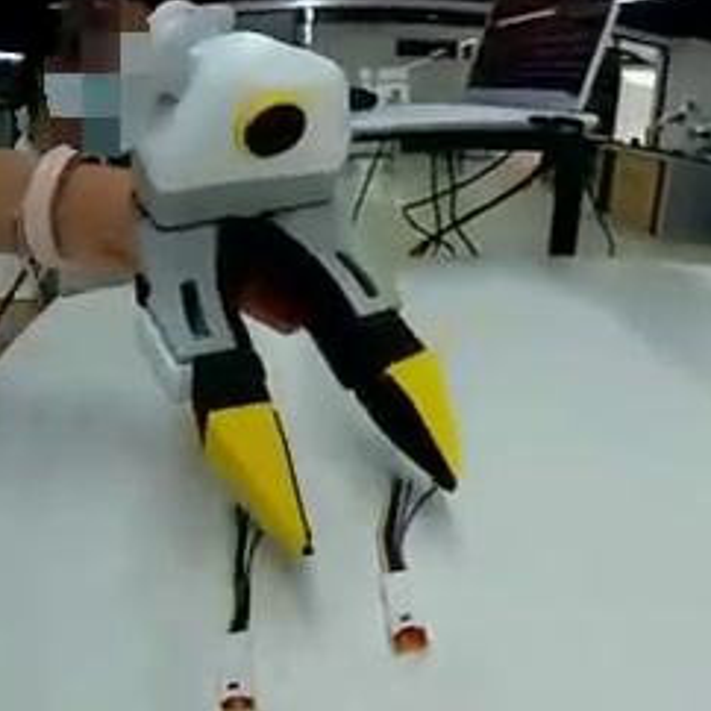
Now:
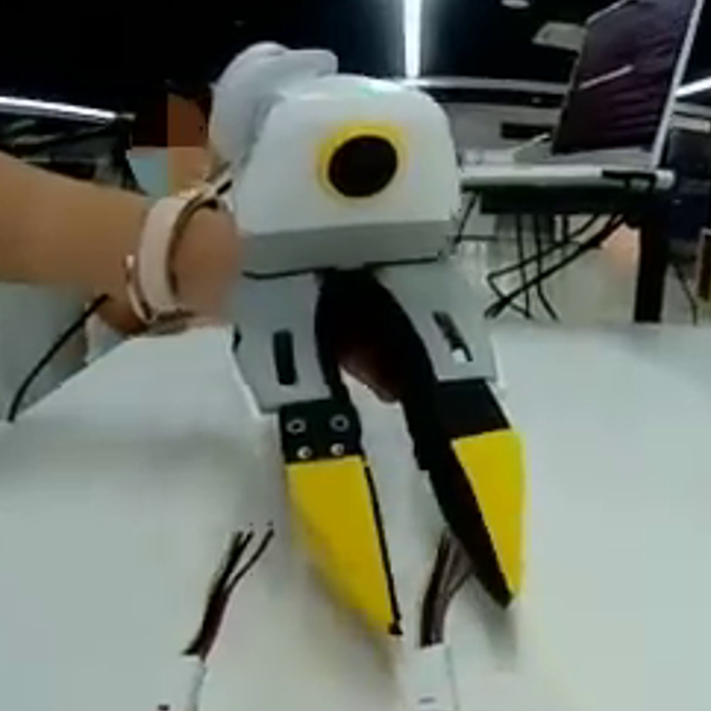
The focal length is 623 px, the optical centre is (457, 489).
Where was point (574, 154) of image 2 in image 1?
[493, 91]
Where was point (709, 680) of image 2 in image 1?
[673, 612]
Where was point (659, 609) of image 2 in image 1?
[623, 552]
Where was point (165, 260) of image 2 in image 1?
moved
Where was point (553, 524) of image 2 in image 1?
[520, 476]
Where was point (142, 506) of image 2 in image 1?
[130, 486]
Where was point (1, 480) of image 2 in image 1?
out of view
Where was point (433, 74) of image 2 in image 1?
out of view
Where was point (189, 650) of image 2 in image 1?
[228, 630]
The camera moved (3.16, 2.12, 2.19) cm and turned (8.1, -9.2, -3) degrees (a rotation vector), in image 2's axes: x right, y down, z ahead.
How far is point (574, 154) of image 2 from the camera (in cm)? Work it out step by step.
Same point in image 1: (493, 91)
Lens distortion: too large to triangulate
Depth ≈ 66.9 cm
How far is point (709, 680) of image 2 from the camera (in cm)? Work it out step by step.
Same point in image 1: (673, 612)
Lens distortion: too large to triangulate
Depth ≈ 15.8 cm
